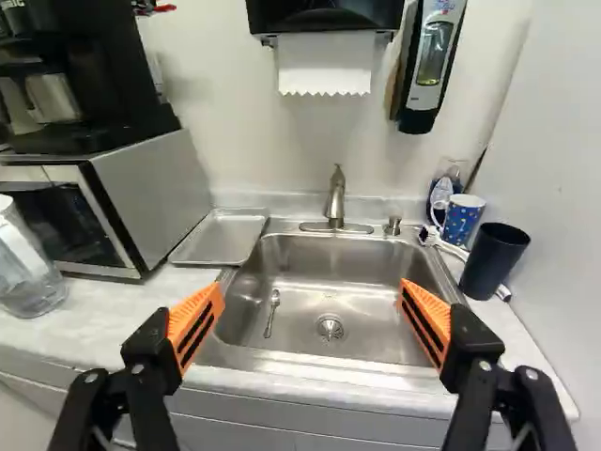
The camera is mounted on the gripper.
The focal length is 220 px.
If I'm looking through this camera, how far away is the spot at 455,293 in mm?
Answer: 540 millimeters.
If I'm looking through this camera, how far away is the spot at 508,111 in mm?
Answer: 554 millimeters.
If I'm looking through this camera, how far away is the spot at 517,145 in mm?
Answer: 519 millimeters.
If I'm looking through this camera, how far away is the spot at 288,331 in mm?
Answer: 703 millimeters.
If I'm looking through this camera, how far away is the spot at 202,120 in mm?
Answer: 723 millimeters.
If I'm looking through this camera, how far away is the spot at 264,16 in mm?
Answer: 416 millimeters.
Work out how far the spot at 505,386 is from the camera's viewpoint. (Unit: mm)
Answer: 100 millimeters.
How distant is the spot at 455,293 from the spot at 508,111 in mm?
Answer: 479 millimeters.
